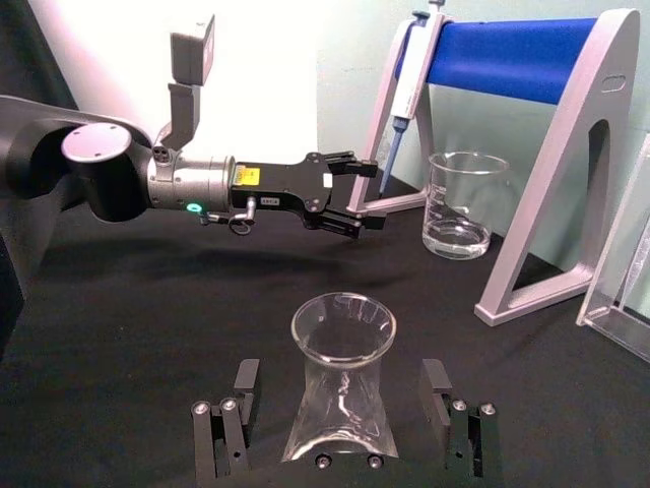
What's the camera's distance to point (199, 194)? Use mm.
Maybe 373 mm.
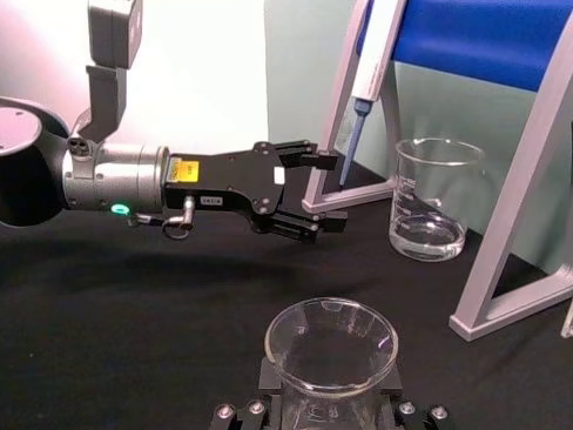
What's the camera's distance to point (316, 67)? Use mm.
Maybe 853 mm.
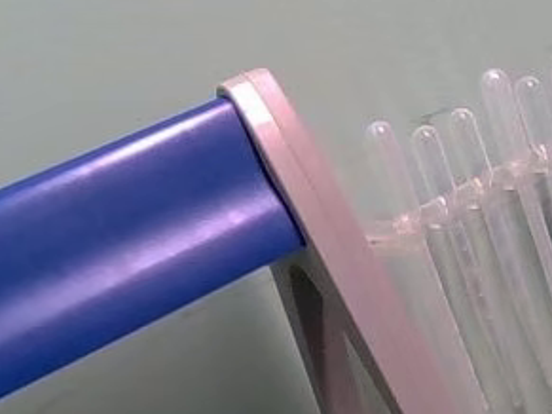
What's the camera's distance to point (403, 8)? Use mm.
Maybe 518 mm.
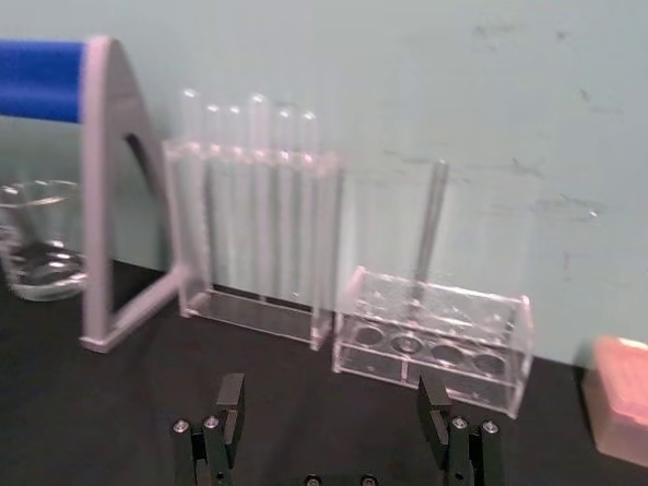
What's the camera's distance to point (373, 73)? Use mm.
Maybe 374 mm.
